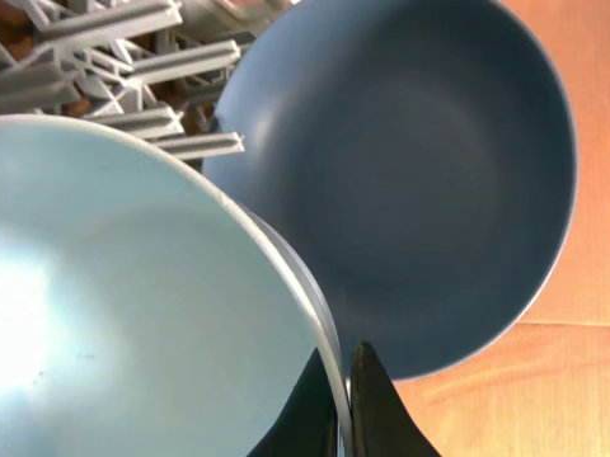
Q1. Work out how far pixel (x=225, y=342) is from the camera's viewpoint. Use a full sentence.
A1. Relative to the camera, pixel (x=225, y=342) sits at a depth of 11.6 cm.

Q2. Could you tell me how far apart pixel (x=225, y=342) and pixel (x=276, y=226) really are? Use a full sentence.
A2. The Euclidean distance from pixel (x=225, y=342) to pixel (x=276, y=226) measures 15.4 cm.

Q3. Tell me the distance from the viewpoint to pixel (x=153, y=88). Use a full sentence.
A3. Along the camera's viewing axis, pixel (x=153, y=88) is 29.3 cm out.

